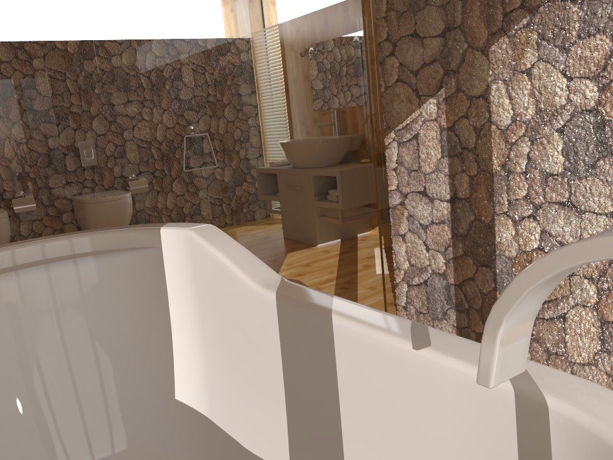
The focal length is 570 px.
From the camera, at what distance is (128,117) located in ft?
15.7

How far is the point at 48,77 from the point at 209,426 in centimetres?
376

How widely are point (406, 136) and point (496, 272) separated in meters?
0.63

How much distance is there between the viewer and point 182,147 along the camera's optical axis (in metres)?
5.08

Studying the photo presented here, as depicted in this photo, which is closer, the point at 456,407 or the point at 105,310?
the point at 456,407

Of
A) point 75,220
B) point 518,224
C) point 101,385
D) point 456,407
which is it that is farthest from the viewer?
point 75,220

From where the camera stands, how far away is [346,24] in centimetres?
427

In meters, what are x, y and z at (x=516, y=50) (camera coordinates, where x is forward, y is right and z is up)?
(1.79, 0.65, 0.55)

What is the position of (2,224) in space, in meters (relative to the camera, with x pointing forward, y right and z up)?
(3.92, -2.08, 0.04)

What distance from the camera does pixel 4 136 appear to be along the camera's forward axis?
428cm

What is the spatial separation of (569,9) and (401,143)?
31.3 inches

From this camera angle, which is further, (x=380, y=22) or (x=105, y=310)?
(x=380, y=22)

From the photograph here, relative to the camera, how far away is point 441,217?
2.18m

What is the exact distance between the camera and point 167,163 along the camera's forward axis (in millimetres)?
5021

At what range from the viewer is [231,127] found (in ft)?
17.5

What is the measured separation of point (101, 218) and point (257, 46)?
2207 mm

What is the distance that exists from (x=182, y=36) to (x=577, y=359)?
4249 mm

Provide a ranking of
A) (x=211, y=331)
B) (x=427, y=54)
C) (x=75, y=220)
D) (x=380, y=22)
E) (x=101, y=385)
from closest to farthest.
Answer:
(x=211, y=331) < (x=101, y=385) < (x=427, y=54) < (x=380, y=22) < (x=75, y=220)

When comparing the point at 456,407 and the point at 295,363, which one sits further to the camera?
the point at 295,363

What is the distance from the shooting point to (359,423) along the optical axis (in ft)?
3.37

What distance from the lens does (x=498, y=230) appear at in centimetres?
197

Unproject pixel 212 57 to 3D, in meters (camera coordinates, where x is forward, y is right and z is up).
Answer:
(5.16, -0.84, 1.55)

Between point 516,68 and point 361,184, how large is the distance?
2.22 meters
